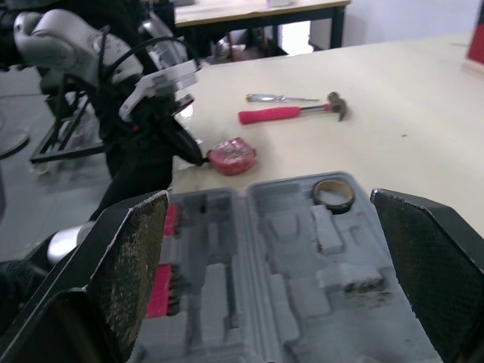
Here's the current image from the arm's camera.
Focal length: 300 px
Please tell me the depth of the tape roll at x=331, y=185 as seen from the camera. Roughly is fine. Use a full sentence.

From the lens, the tape roll at x=331, y=185 is about 32 cm away.

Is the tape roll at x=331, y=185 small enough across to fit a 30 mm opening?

no

